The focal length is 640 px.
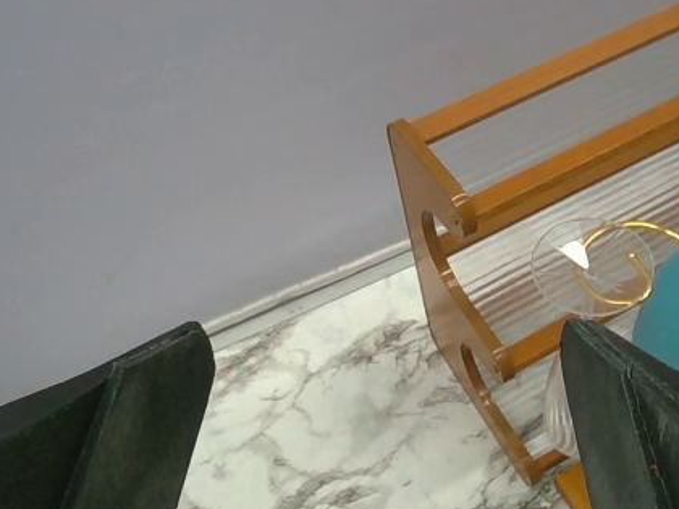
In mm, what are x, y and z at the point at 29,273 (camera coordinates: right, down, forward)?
(-289, 18, 631)

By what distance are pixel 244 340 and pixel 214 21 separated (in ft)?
1.175

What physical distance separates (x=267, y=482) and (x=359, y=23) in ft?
1.432

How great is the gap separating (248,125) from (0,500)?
537 millimetres

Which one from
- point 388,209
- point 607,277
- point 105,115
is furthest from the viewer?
point 388,209

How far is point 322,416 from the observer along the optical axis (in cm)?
65.3

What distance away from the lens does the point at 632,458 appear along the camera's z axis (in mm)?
98

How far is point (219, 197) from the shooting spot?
0.642 metres

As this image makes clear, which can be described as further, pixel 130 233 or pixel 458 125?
pixel 130 233

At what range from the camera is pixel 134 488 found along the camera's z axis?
11.2cm

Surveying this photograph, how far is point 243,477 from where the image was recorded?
633 mm

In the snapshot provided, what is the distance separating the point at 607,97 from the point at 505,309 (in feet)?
0.620

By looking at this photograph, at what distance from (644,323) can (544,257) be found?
148mm

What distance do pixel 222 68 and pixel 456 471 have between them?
41.6cm

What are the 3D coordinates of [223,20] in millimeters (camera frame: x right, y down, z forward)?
(-91, -186, 516)

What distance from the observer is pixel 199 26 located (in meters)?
0.513

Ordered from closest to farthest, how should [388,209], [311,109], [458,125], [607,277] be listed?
1. [607,277]
2. [458,125]
3. [311,109]
4. [388,209]

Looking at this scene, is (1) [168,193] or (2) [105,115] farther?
(1) [168,193]

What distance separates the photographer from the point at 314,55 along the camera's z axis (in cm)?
56.3

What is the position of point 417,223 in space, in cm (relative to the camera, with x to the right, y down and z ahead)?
(6.2, -2.4, 49.7)

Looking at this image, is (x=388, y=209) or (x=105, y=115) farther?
(x=388, y=209)

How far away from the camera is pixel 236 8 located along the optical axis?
513mm

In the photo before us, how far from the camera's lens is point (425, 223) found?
0.486 metres
